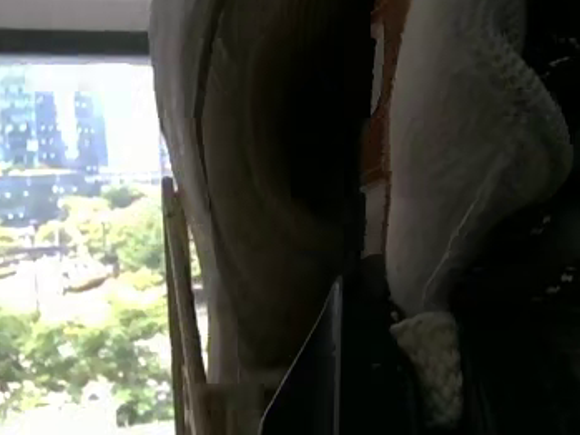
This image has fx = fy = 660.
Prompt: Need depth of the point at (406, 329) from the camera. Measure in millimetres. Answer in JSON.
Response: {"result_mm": 69}

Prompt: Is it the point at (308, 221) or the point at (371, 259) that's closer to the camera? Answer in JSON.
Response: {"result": "point at (371, 259)"}

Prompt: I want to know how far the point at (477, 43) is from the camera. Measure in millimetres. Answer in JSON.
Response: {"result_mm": 62}

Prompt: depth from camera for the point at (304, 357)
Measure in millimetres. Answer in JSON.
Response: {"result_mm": 70}

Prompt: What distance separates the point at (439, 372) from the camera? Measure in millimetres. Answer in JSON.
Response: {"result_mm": 67}

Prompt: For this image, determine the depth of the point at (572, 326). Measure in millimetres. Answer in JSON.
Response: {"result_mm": 77}

